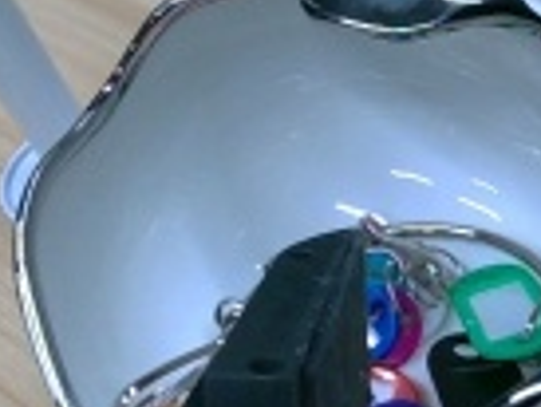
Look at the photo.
Estimate depth: the surface at [140, 160]. Measure in m. A rough figure will do. Number only. 0.22
How much distance separates the camera from the bowl near [227, 171]? Measure in m. A rough figure will do. Number only. 0.23
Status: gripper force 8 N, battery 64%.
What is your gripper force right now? 8 N
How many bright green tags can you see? You can see one bright green tag.
Find the distance between the surface at [96, 132] and the camera. Measure in m. A rough figure will do. Number only. 0.21
The green tag near [495, 310] and the surface at [313, 333]: which one is nearer to the camera? surface at [313, 333]
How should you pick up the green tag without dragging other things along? Grip it by its edge and lift slowly, checking that its ring isn't snagged on anything else.
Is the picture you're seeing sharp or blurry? Somewhat blurry
